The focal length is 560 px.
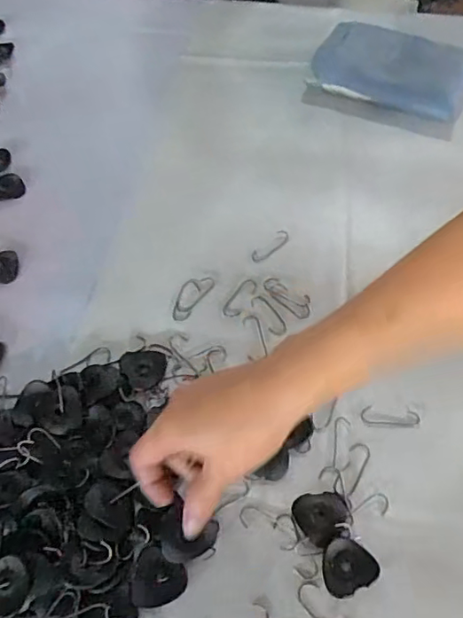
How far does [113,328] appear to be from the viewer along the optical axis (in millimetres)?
470

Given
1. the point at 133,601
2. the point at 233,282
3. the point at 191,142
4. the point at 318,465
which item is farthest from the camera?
the point at 191,142

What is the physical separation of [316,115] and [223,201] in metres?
0.148

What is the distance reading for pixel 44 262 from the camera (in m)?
0.518

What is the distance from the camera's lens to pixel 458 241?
10.42 inches

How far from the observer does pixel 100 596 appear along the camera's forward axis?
13.96 inches

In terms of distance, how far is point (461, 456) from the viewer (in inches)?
15.70

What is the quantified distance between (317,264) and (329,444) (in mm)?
161

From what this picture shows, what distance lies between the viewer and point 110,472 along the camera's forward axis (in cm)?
39.6

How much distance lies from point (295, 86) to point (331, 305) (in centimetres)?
29.8

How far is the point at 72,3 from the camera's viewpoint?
74.0 centimetres

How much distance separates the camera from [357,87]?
1.970 feet

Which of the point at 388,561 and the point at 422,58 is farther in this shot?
the point at 422,58

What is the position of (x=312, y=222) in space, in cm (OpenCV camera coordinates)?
(7.6, -8.0, 52.5)

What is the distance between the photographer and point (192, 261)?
1.658ft

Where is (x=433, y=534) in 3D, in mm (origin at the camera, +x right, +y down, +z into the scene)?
(136, 151, 371)

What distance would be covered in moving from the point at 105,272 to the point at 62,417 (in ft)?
0.480

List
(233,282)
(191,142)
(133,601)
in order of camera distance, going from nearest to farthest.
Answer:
(133,601), (233,282), (191,142)

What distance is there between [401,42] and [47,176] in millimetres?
404

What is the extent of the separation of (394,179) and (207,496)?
0.368 metres

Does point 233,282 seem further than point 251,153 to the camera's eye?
No

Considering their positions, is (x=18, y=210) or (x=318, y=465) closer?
(x=318, y=465)

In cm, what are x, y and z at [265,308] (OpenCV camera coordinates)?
(2.9, -0.1, 47.2)
